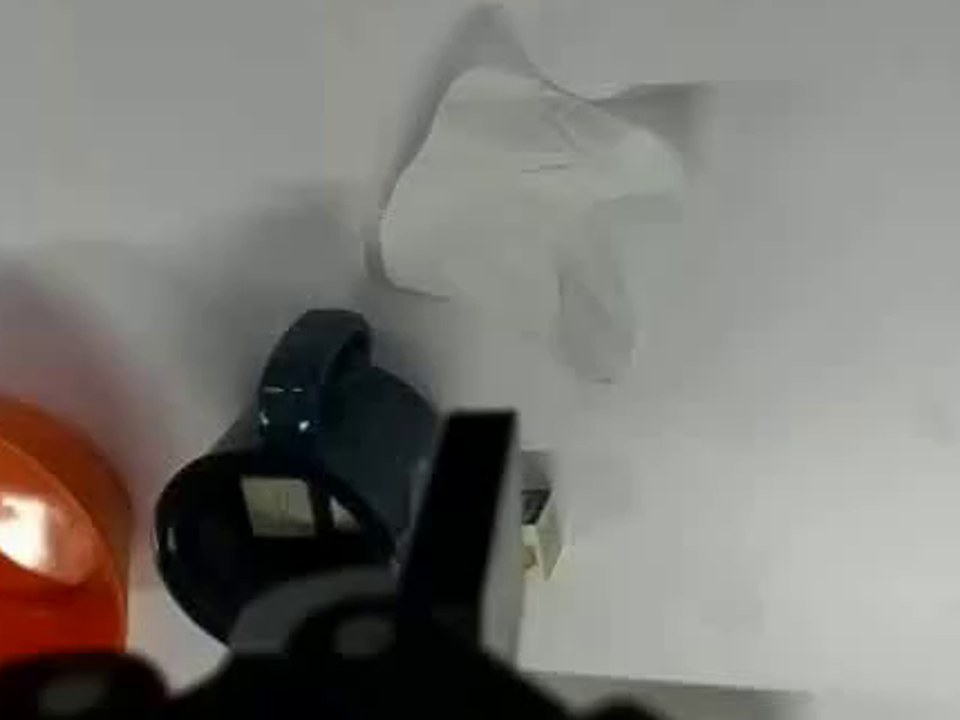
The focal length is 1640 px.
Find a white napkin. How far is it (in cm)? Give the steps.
Pixel: (531, 193)
Opposite edges: (417, 154), (633, 262)
Size in the image = sqrt((633 - 417)^2 + (262 - 154)^2) = 241 px
Physical size: about 9.9 cm
Distance = focal length * physical size / size in the image = 1640 * 9.9 / 241 = 67.4 cm
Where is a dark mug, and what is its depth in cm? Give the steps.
Pixel: (294, 506)
Opposite edges: (202, 627), (396, 375)
Size in the image = sqrt((396 - 202)^2 + (627 - 375)^2) = 318 px
Physical size: about 13.0 cm
Distance = focal length * physical size / size in the image = 1640 * 13.0 / 318 = 67.0 cm
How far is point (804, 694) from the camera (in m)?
0.75
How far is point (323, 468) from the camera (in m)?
0.64
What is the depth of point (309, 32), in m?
0.67
